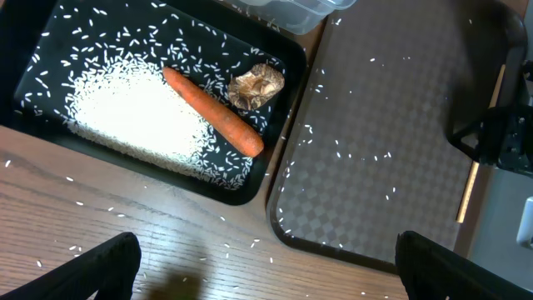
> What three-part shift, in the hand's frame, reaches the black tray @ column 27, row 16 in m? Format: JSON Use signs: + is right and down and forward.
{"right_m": -0.229, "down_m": -0.075, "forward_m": 0.213}
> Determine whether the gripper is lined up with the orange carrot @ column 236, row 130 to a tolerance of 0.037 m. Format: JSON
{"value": false}
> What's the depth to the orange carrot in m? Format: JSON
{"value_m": 0.289}
